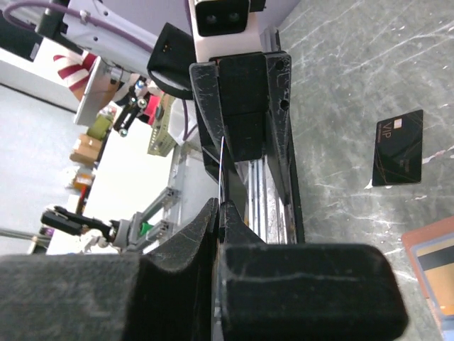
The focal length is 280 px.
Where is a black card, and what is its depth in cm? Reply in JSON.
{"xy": [398, 158], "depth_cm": 30.9}
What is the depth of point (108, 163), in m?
2.730
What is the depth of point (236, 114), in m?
0.257
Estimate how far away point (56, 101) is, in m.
2.888
